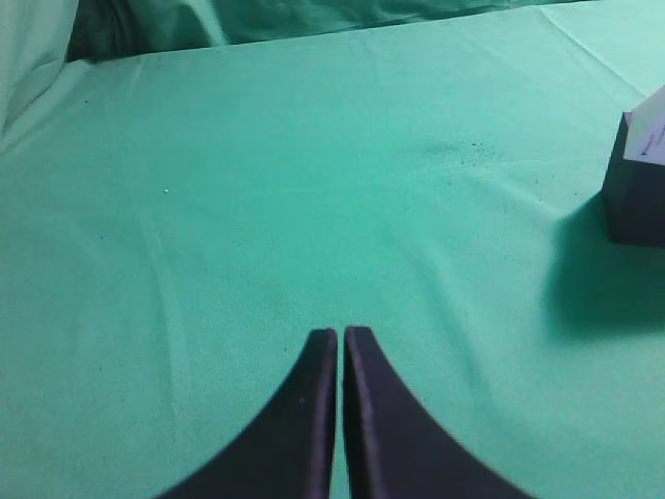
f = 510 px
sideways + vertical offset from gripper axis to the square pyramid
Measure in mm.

182 mm right and 21 mm up in the gripper's own frame.

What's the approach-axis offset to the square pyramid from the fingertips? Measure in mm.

Approximately 201 mm.

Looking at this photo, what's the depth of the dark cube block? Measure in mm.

It's about 305 mm away.

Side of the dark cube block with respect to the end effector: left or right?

I'd say right.

